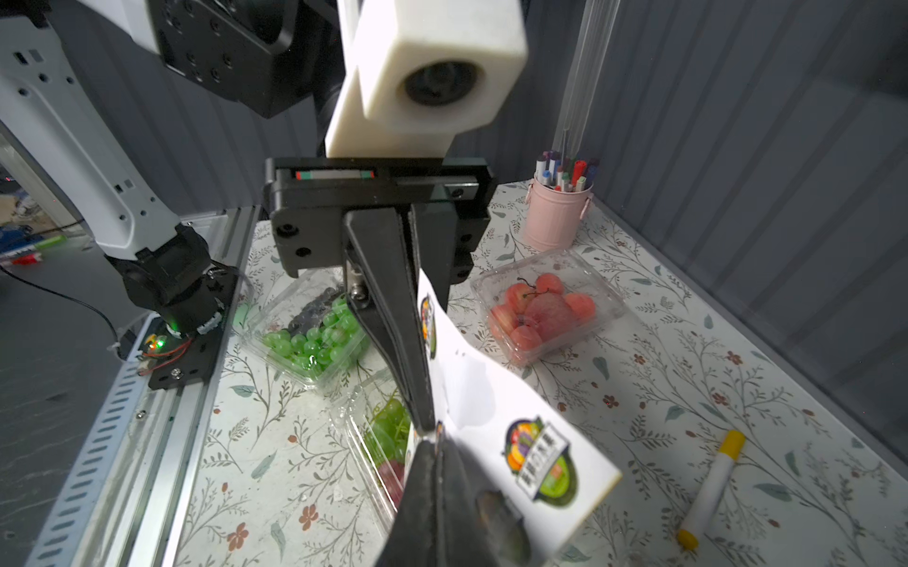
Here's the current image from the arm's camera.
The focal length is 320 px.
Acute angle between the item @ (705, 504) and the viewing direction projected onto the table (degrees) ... 47°
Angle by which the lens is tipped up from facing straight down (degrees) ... 46°
